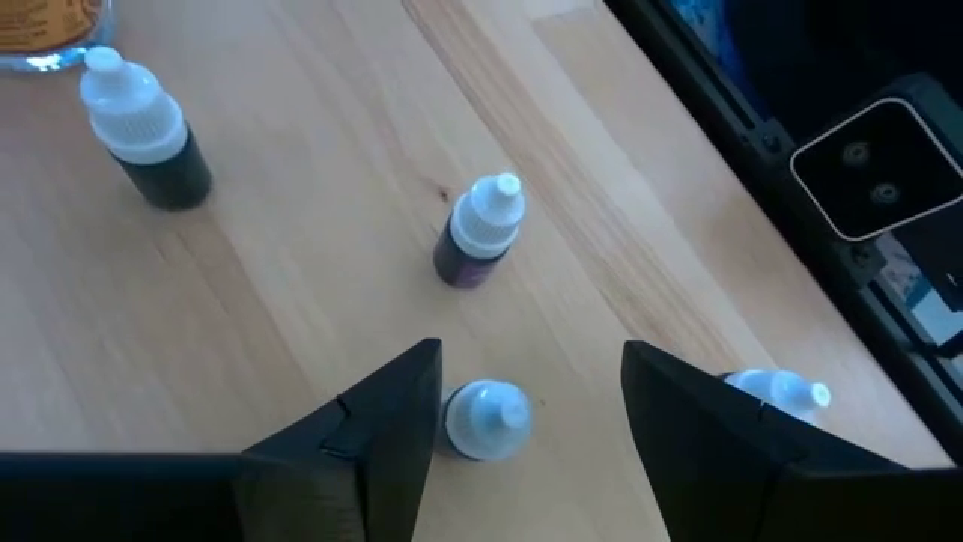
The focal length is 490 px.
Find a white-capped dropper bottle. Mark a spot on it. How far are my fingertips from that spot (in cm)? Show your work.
Where the fingertips would meet: at (531, 361), depth ≈ 11.0 cm
White-capped dropper bottle: at (479, 234), depth ≈ 12.3 cm
Ahead = object depth - fingertip depth = 12.3 - 11.0 = 1.3 cm
Right of the fingertips ≈ -1.2 cm
Down from the fingertips ≈ -3.0 cm
Distance = √(ahead² + right² + down²) = √(1.3² + (-1.2)² + (-3.0)²) = 3.5 cm
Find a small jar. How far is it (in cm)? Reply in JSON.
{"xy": [51, 29], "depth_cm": 13.1}
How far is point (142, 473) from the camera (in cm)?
3.5
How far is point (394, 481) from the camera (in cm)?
7.1
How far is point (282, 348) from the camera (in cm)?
13.3
